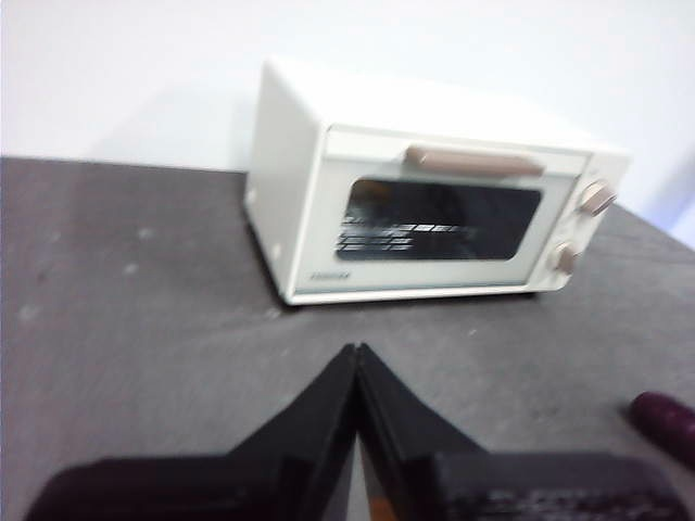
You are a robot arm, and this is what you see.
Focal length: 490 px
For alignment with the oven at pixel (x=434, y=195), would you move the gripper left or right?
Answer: right
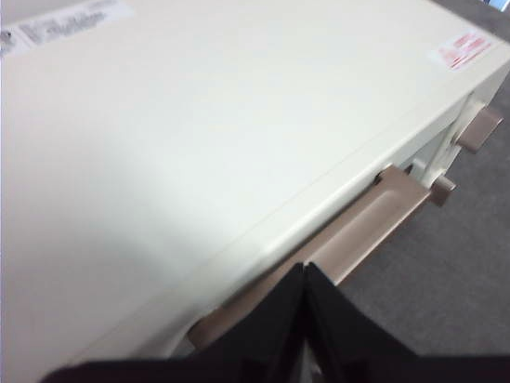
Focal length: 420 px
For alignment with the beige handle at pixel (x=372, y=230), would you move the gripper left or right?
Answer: right
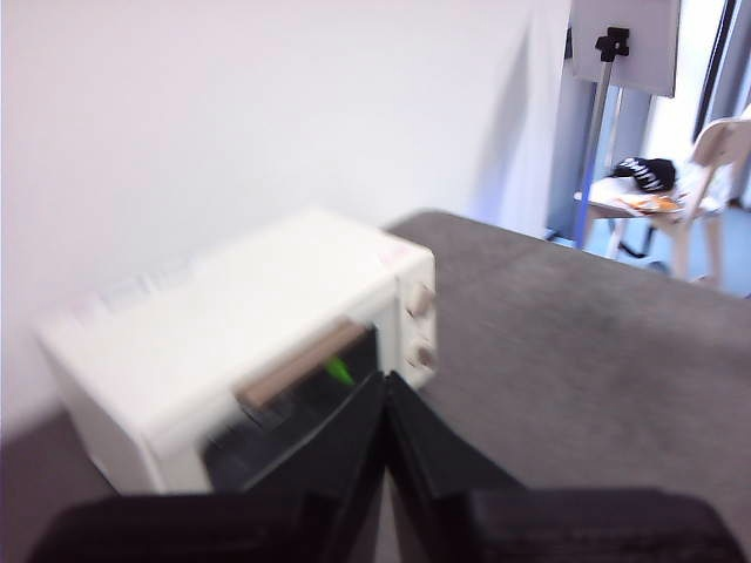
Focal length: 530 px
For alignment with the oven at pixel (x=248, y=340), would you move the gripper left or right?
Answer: left
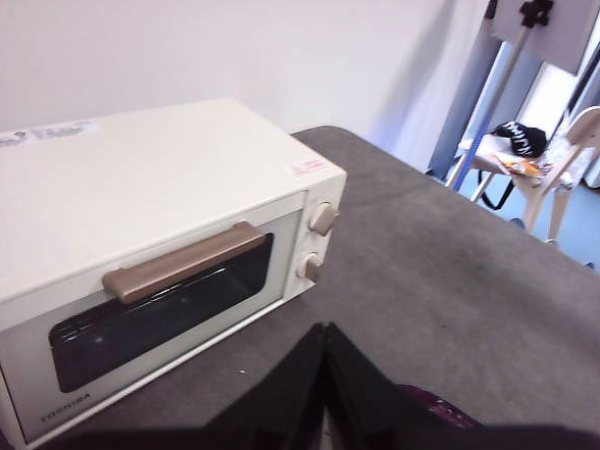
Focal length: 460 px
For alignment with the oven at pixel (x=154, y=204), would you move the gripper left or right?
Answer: left
